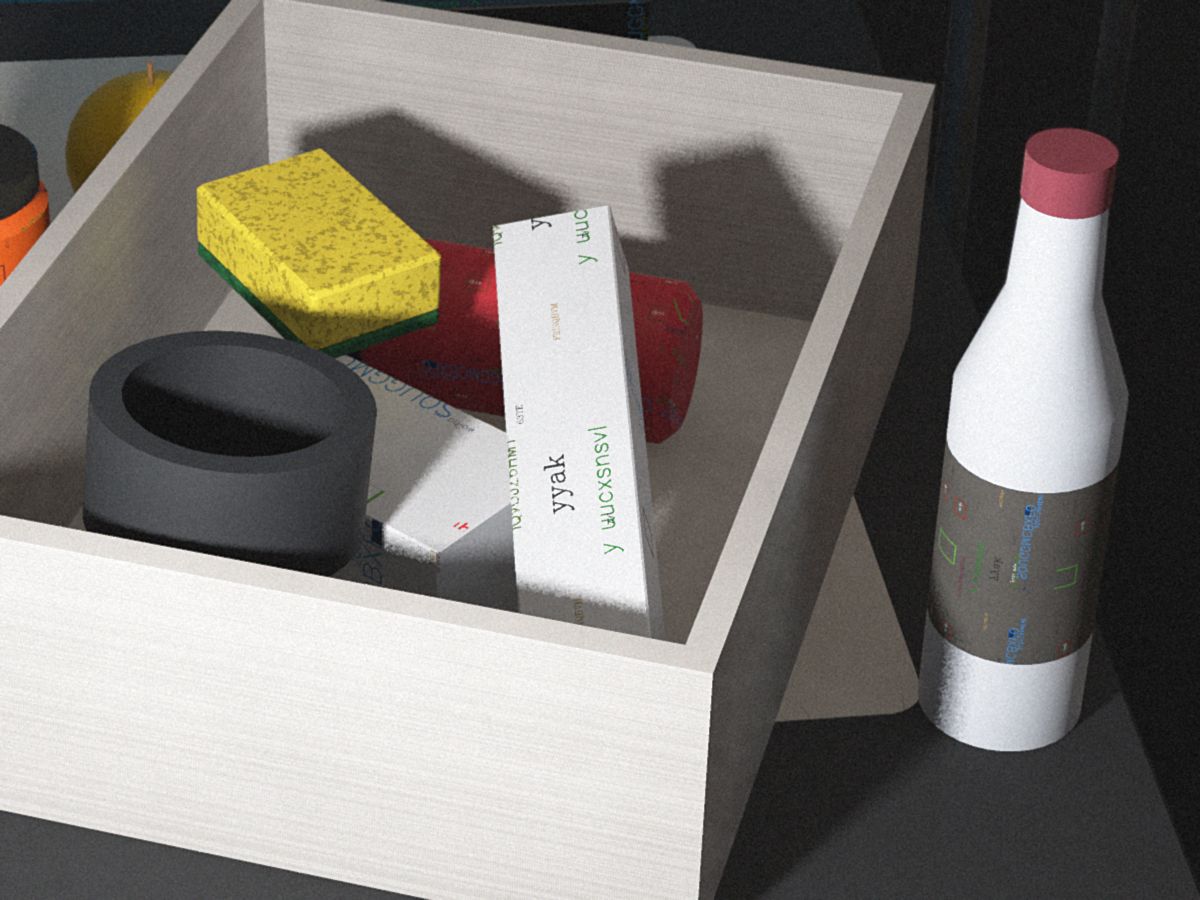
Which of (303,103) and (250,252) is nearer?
(250,252)

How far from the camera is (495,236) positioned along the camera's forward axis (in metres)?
1.150

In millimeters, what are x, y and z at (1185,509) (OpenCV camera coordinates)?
(434, 44, 2314)

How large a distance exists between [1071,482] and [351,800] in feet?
0.871

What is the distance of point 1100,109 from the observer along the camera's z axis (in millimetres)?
2680

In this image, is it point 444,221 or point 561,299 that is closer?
point 561,299

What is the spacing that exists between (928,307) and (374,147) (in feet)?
0.828

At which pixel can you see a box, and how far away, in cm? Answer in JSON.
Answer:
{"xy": [576, 425], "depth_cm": 109.1}

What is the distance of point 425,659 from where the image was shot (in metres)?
0.995

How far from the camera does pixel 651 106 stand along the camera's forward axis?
51.70 inches

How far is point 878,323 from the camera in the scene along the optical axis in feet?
4.057

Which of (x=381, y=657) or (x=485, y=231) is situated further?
(x=485, y=231)

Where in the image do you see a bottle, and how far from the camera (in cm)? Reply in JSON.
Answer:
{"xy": [1029, 470], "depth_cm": 105.6}

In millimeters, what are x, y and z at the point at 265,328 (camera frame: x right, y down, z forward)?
(-143, -52, 1335)

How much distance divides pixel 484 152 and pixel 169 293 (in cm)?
15.6

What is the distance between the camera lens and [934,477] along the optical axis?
49.83 inches

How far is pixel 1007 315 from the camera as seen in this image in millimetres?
1045

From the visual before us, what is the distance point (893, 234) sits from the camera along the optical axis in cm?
123.4

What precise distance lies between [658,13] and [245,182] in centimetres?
42.9
